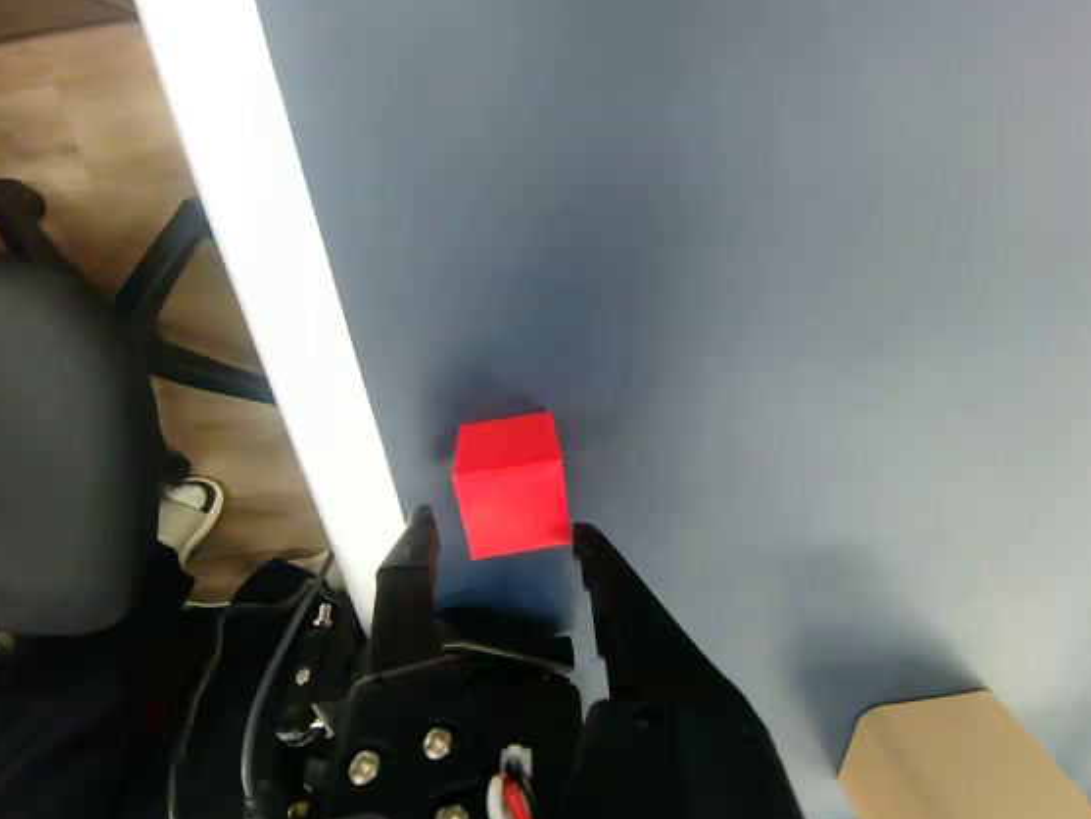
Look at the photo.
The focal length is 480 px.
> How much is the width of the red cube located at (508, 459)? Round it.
3 cm
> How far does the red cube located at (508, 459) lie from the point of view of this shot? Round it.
13 cm
